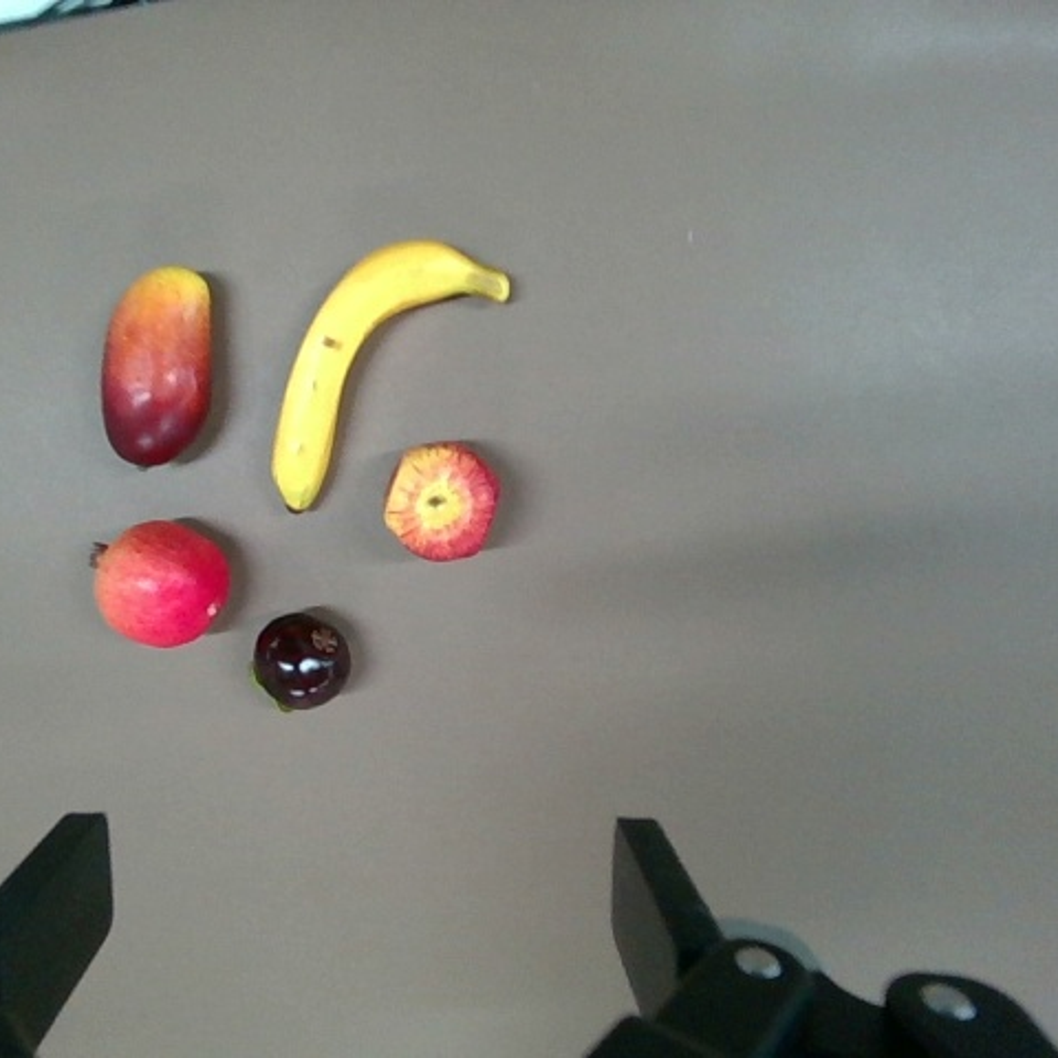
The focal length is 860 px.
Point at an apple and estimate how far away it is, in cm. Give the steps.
Pixel: (439, 501)
Edge pixels: (423, 558), (460, 445)
Span in pixels = √((460 - 423)² + (558 - 445)²) = 119 px
Physical span ≈ 6.8 cm
Depth = focal length · physical span / span in pixels = 860 · 6.8 / 119 = 49.1 cm
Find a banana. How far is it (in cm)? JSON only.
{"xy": [344, 353], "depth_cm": 50.6}
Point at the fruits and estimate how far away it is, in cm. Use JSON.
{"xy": [303, 660], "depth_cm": 52.0}
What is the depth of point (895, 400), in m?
0.51
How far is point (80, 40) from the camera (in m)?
0.53
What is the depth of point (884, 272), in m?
0.50
